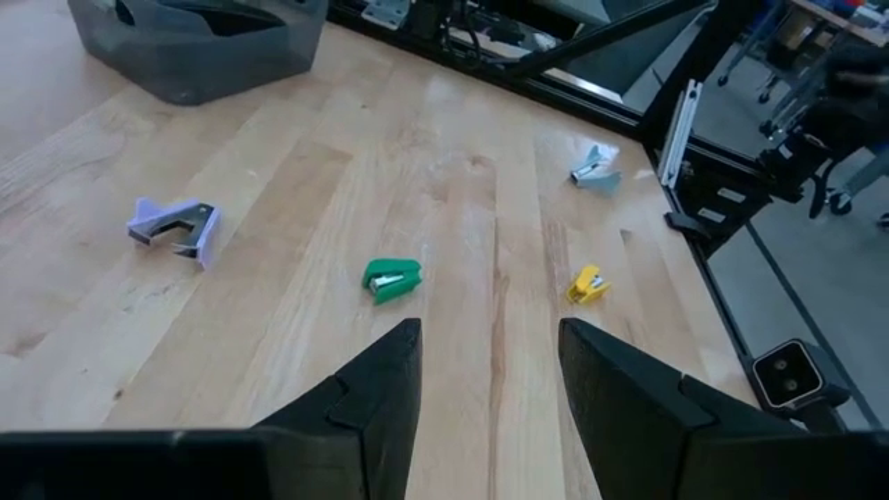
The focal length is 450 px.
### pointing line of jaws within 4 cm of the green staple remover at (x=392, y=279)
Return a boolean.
False

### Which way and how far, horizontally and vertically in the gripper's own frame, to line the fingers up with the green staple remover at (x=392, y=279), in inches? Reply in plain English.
To center the green staple remover at (x=392, y=279) on the tool axis, the gripper moves 1.9 in to the left and 2.5 in down.

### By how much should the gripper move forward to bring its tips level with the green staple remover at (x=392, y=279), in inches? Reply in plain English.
The approach-axis offset between the TCP and the green staple remover at (x=392, y=279) is 7.1 in.

